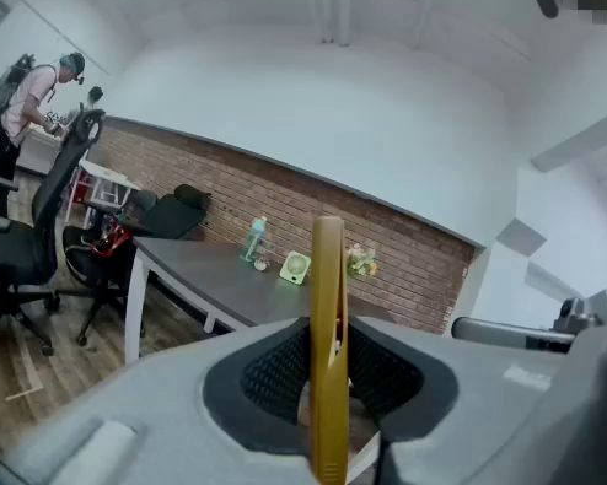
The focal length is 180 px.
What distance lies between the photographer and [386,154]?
1.096m

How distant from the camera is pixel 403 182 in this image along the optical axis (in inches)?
42.19

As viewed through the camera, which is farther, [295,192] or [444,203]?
[295,192]

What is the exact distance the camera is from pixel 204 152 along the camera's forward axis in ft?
5.086

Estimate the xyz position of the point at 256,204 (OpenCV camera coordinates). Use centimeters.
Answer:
(-37.0, -29.1, 141.6)

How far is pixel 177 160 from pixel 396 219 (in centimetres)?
209.2

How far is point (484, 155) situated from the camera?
3.037ft

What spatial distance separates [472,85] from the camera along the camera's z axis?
0.908m

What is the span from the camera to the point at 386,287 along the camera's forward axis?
1199mm

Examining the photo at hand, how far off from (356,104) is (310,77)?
50.6cm

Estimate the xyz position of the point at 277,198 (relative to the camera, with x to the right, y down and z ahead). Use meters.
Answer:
(-0.204, -0.333, 1.384)

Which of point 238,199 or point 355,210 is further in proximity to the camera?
point 238,199

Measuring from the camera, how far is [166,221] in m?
1.254

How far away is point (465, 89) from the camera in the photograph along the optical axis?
932 mm

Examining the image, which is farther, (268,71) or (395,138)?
(268,71)

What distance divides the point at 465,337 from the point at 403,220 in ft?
4.023

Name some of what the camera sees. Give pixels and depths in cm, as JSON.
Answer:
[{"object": "calculator", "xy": [329, 321], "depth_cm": 10.1}]

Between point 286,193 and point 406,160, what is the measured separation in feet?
2.944
